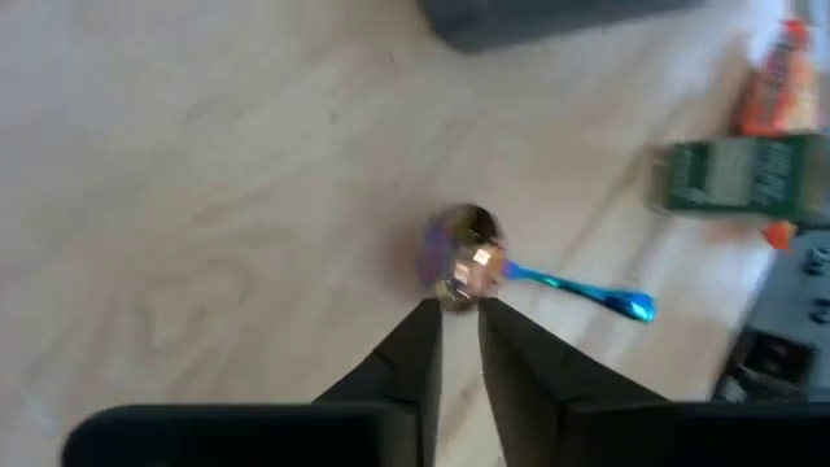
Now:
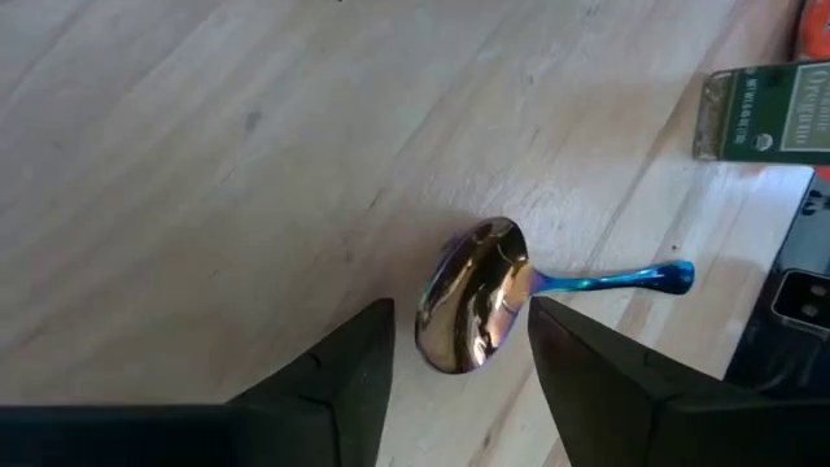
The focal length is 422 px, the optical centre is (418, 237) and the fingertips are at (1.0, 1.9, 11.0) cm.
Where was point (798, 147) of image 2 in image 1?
[726, 202]
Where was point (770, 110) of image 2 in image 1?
[701, 173]
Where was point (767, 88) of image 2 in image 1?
[698, 157]
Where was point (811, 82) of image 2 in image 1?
[727, 154]
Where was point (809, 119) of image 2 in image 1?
[730, 182]
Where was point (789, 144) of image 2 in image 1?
[719, 200]
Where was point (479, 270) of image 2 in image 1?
[458, 236]
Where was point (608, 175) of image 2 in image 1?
[570, 204]
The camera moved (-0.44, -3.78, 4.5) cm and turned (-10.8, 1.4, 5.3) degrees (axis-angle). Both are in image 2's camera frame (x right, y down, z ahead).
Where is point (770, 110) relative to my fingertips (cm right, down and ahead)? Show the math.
In image 1: (701, 173)
Lens distortion: small
With the camera's turn undone = (701, 173) rotated by (10.8, -1.4, -5.3) degrees = (690, 63)
Disparity in x = 690 - 770 = -80 px
Pixels from centre = 690 - 418 = 272 px
Depth = (focal length · move right - pixels from centre · move ahead) / disparity = (422 · (-0.44) - 272 · 4.5) / (-80) = (-185.68 - 1224) / (-80) = -1409.68 / (-80) = 17.6 cm
Right of the camera ≈ 14.9 cm
Down from the camera ≈ -5.4 cm
From the fingertips = (right, down, depth) - fingertips = (14.9, -5.4, 17.6) - (1.0, 1.9, 11.0) = (13.9, -7.3, 6.6) cm
Between the fingers? no
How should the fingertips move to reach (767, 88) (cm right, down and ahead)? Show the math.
In image 1: (698, 157)
Lens distortion: small
With the camera's turn undone = (698, 157) rotated by (10.8, -1.4, -5.3) degrees = (687, 46)
Disparity in x = 687 - 767 = -80 px
Pixels from centre = 687 - 418 = 269 px
Depth = (focal length · move right - pixels from centre · move ahead) / disparity = (422 · (-0.44) - 269 · 4.5) / (-80) = (-185.68 - 1210.5) / (-80) = -1396.18 / (-80) = 17.5 cm
Right of the camera ≈ 14.7 cm
Down from the camera ≈ -6.3 cm
From the fingertips = (right, down, depth) - fingertips = (14.7, -6.3, 17.5) - (1.0, 1.9, 11.0) = (13.7, -8.2, 6.5) cm
Between the fingers? no
